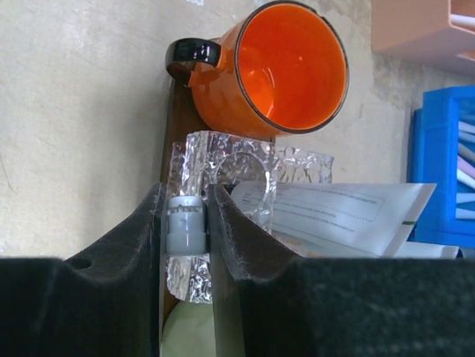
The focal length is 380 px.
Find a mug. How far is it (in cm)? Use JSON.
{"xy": [263, 75], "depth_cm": 32.4}
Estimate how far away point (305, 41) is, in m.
0.276
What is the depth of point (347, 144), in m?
0.410
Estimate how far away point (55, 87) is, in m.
0.296
